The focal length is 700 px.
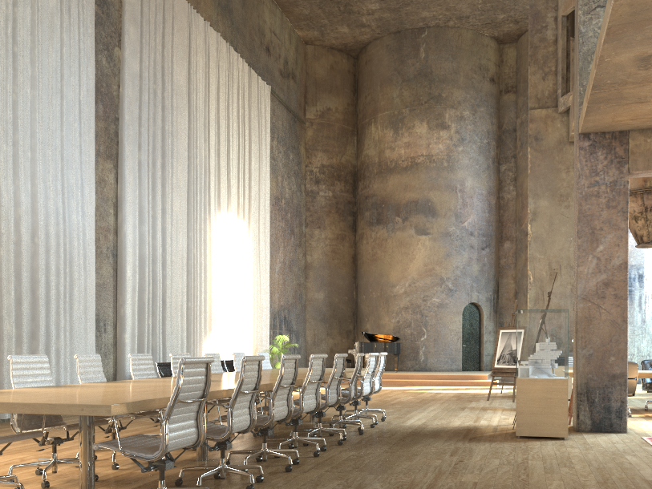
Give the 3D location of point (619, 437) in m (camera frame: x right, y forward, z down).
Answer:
(3.57, 8.29, 2.32)

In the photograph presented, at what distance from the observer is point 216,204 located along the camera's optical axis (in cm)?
1725

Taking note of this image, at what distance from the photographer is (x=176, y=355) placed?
819cm

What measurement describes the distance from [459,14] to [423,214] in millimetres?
6231

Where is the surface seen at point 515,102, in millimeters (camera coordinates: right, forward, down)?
(6482, 25163, -4790)

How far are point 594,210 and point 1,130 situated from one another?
8192 mm

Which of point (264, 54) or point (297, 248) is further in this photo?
point (297, 248)

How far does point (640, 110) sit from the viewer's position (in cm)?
851

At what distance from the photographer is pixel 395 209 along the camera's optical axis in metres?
23.9

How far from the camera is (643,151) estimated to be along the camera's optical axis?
30.0 feet

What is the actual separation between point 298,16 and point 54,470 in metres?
20.2

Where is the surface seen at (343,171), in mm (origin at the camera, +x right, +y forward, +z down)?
(627, 25695, -2541)

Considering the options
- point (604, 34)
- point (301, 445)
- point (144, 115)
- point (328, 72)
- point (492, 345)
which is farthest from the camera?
point (328, 72)

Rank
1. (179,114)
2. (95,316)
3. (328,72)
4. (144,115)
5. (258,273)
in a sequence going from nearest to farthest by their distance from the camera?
(95,316) < (144,115) < (179,114) < (258,273) < (328,72)

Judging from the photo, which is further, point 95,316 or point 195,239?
point 195,239

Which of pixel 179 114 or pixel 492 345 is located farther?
pixel 492 345

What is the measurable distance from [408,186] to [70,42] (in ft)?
44.4

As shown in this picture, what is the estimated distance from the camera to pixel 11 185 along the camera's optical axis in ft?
34.6

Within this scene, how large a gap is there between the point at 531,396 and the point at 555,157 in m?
9.27

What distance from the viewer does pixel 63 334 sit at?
11298mm

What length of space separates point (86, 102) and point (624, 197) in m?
8.68

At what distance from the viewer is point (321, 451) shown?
280 inches

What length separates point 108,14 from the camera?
44.9 feet
